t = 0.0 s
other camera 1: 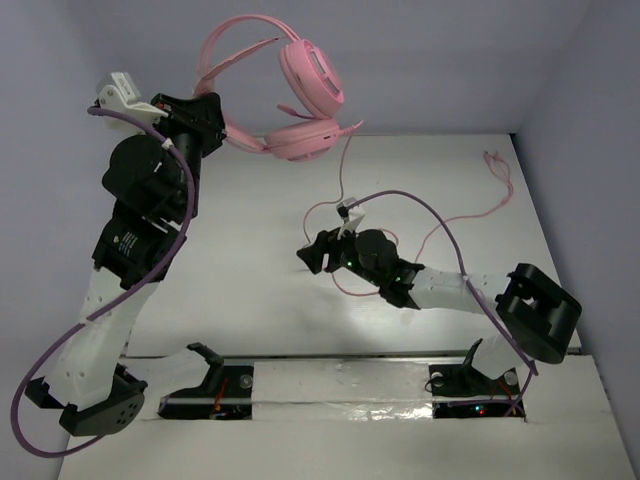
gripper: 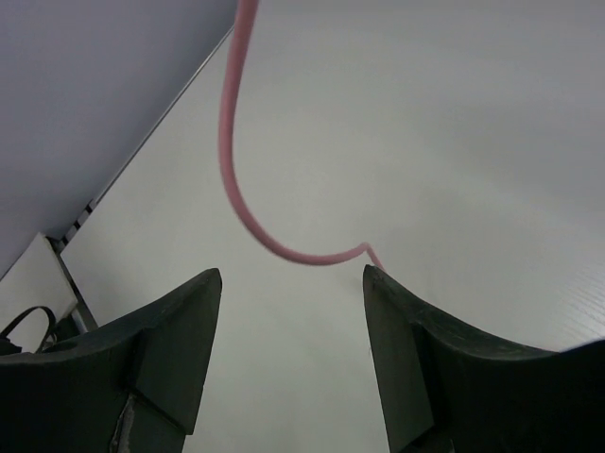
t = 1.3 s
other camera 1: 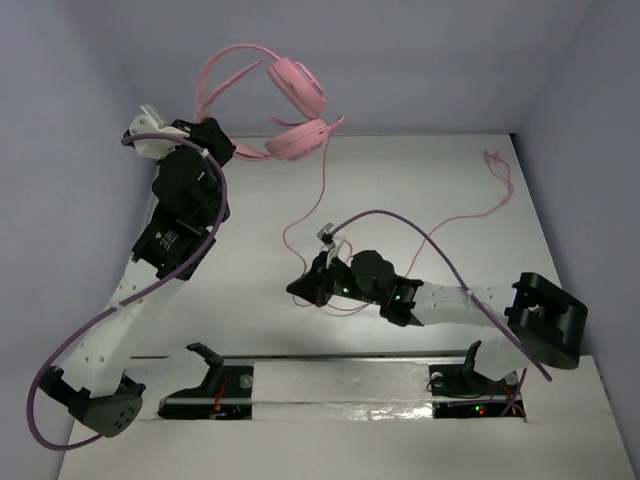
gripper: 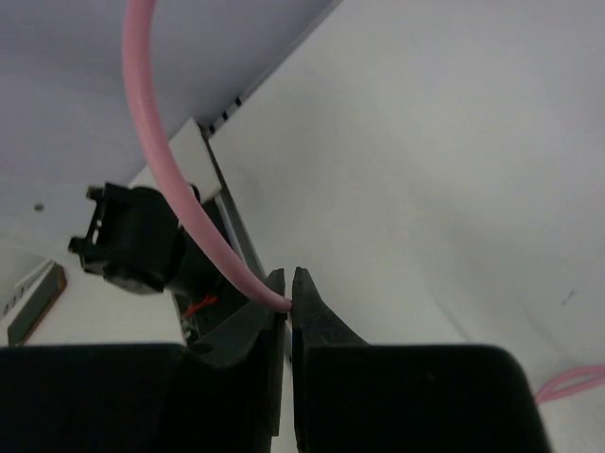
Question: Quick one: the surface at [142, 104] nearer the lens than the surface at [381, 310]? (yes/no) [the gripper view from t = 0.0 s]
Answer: no

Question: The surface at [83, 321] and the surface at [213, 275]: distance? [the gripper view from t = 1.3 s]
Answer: My estimate is 309 millimeters.

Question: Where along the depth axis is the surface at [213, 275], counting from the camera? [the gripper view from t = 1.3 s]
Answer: About 391 millimeters from the camera.

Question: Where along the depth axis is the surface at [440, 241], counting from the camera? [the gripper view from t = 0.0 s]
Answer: About 279 millimeters from the camera.

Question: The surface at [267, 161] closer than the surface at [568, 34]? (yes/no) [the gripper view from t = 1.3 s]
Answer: no

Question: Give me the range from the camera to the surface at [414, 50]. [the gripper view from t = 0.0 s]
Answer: Roughly 360 millimeters from the viewpoint.

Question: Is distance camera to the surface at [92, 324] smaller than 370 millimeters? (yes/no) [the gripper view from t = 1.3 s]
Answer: no

